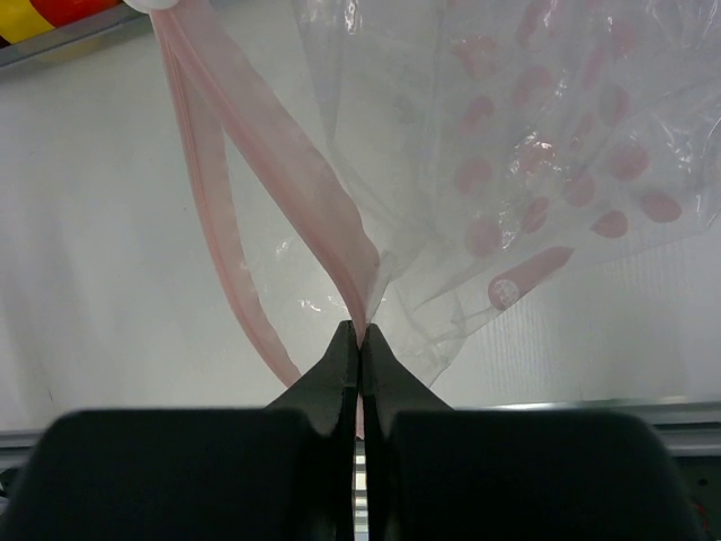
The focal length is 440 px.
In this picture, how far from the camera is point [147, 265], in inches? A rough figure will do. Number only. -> 17
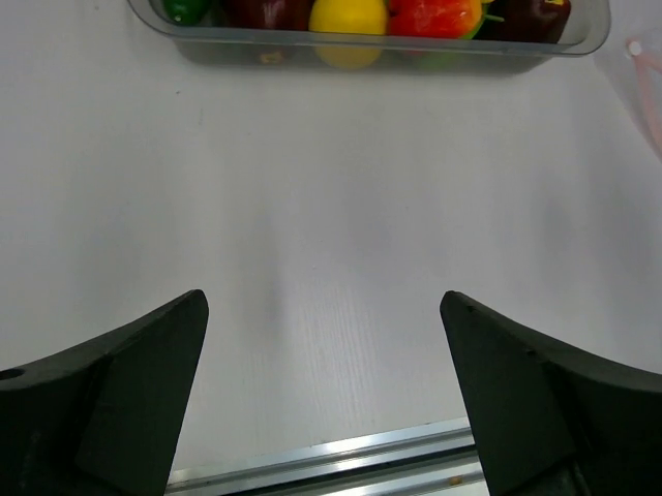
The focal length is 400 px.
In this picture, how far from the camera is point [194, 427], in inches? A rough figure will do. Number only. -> 14
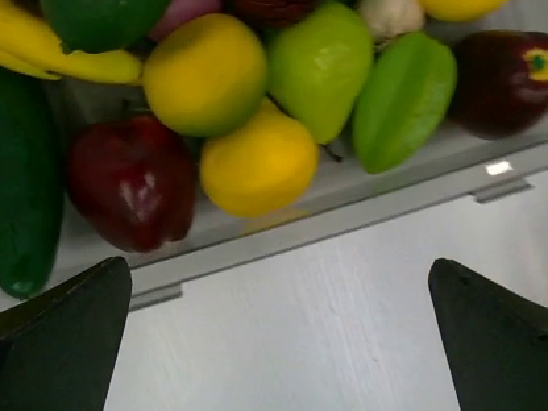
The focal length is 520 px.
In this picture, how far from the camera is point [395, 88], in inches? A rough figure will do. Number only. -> 13
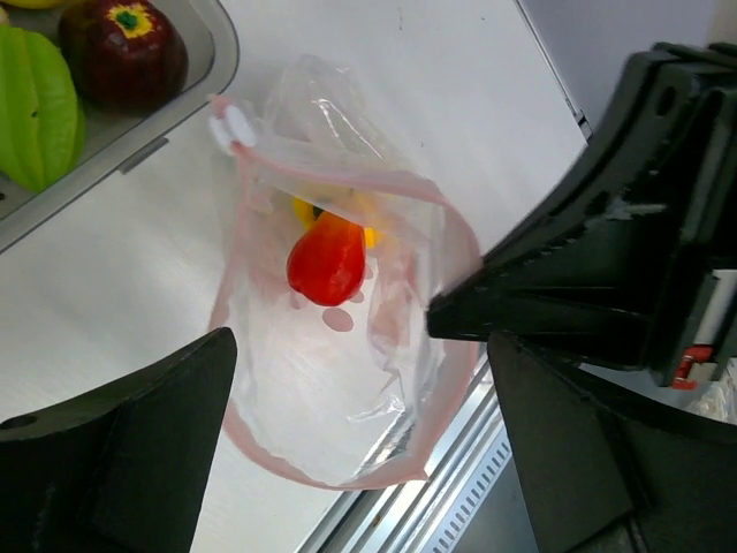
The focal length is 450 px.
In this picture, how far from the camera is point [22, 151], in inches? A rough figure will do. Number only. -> 11
